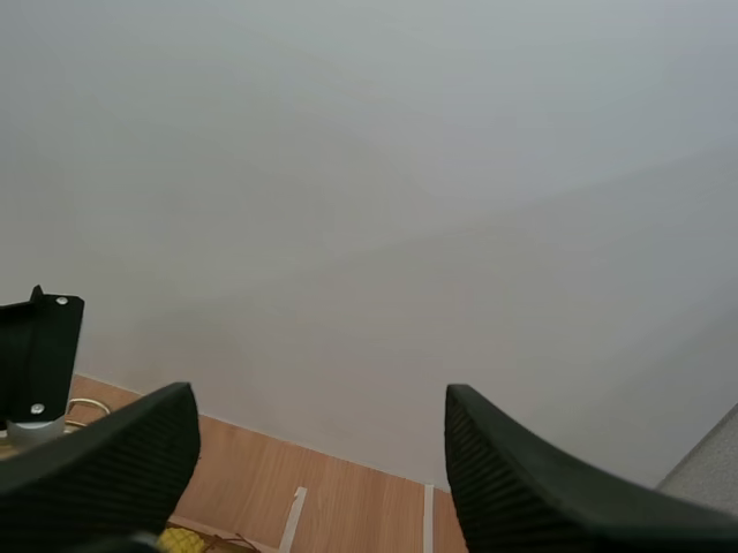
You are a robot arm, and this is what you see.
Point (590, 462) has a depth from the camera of 21.3in.
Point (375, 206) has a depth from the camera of 16.4in.
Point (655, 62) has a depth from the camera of 13.1in.
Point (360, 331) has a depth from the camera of 19.3in.
